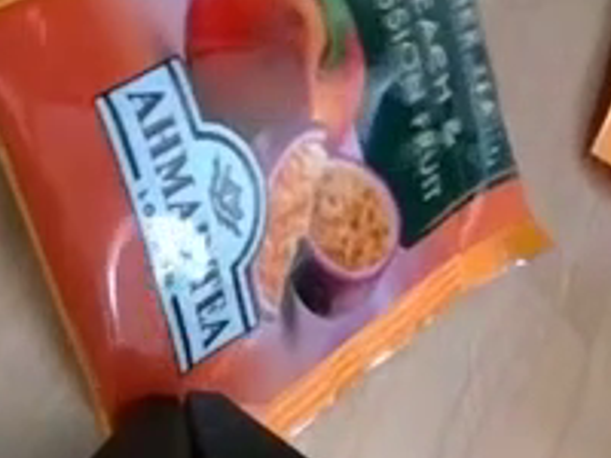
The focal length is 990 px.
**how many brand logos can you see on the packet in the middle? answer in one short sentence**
there's one brand logo on it.

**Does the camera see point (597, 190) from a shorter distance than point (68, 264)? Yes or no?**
No

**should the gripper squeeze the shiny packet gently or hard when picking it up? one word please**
gently

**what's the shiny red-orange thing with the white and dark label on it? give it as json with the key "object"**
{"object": "tea sachet"}

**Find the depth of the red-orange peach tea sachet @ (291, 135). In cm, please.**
I'd estimate 10.9 cm.

